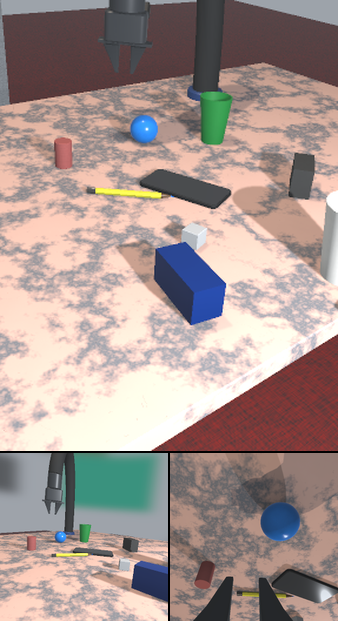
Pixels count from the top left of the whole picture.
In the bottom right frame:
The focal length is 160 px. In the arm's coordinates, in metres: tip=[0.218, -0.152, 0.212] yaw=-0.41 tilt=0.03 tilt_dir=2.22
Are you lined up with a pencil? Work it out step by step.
Pencil: pixel (257, 594)
Where the gripper would land: (250, 506)
Offset right in the picture ≈ 0.027 m
Offset up in the picture ≈ -0.245 m
Picture right, in the arm's axes = (cos(yaw), sin(yaw)) = (cos(-0.41), sin(-0.41)) = (0.917, -0.399)
Picture up, in the arm's axes = (-sin(yaw), cos(yaw)) = (0.399, 0.917)
Move = offset right · picture right + offset up · picture up = 0.027 · (0.917, -0.399) + (-0.245) · (0.399, 0.917) = (-0.073, -0.235) m
New position = tip + move = (0.218, -0.152) + (-0.073, -0.235) = (0.145, -0.387) m
Distance to move = √((-0.073)² + (-0.235)²) = 0.246 m
Lined up (within 0.02 m)? 0.246 ≥ 0.02, so no
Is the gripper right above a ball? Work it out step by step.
Ball: pixel (280, 521)
Where the gripper would land: (250, 506)
Offset right in the picture ≈ 0.039 m
Offset up in the picture ≈ 0.007 m (measured parallel to the ground, though from here the point appears below the landing spot)
Picture right, in the arm's axes = (cos(yaw), sin(yaw)) = (cos(-0.41), sin(-0.41)) = (0.917, -0.399)
Picture up, in the arm's axes = (-sin(yaw), cos(yaw)) = (0.399, 0.917)
Move = offset right · picture right + offset up · picture up = 0.039 · (0.917, -0.399) + 0.007 · (0.399, 0.917) = (0.039, -0.009) m
New position = tip + move = (0.218, -0.152) + (0.039, -0.009) = (0.257, -0.161) m
Distance to move = √(0.039² + (-0.009)²) = 0.040 m
Lined up (within 0.02 m)? 0.040 ≥ 0.02, so no
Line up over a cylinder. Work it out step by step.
Cylinder: pixel (205, 575)
Where the gripper would land: (250, 506)
Offset right in the picture ≈ -0.083 m
Offset up in the picture ≈ -0.136 m
Picture right, in the arm's axes = (cos(yaw), sin(yaw)) = (cos(-0.41), sin(-0.41)) = (0.917, -0.399)
Picture up, in the arm's axes = (-sin(yaw), cos(yaw)) = (0.399, 0.917)
Move = offset right · picture right + offset up · picture up = -0.083 · (0.917, -0.399) + (-0.136) · (0.399, 0.917) = (-0.130, -0.092) m
New position = tip + move = (0.218, -0.152) + (-0.130, -0.092) = (0.088, -0.244) m
Distance to move = √((-0.130)² + (-0.092)²) = 0.159 m
Lined up to begin with (within 0.02 m)? 0.159 ≥ 0.02, so no
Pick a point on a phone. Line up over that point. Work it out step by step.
Phone: pixel (304, 586)
Where the gripper would land: (250, 506)
Offset right in the picture ≈ 0.134 m
Offset up in the picture ≈ -0.198 m
Picture right, in the arm's axes = (cos(yaw), sin(yaw)) = (cos(-0.41), sin(-0.41)) = (0.917, -0.399)
Picture up, in the arm's axes = (-sin(yaw), cos(yaw)) = (0.399, 0.917)
Move = offset right · picture right + offset up · picture up = 0.134 · (0.917, -0.399) + (-0.198) · (0.399, 0.917) = (0.044, -0.235) m
New position = tip + move = (0.218, -0.152) + (0.044, -0.235) = (0.262, -0.387) m
Distance to move = √(0.044² + (-0.235)²) = 0.239 m
Lined up to begin with (within 0.02 m)? 0.239 ≥ 0.02, so no
